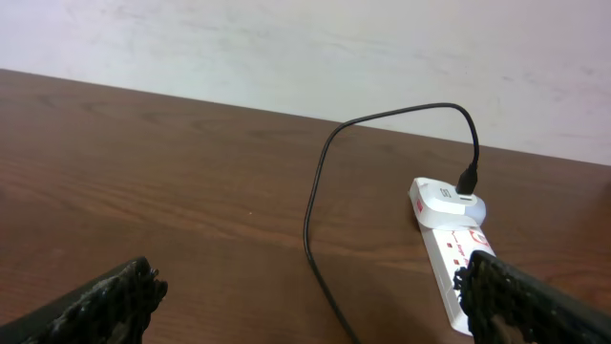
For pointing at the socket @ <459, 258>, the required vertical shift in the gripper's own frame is down.
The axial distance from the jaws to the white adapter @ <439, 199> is 21.9 cm.
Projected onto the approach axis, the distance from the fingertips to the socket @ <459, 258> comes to 16.8 cm.
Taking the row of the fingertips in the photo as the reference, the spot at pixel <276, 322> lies below it.
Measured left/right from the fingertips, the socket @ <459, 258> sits 15.3 cm right.
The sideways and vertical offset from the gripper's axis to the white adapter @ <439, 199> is 14.6 cm right and 9.5 cm down.
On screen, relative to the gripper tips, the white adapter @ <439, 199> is higher.
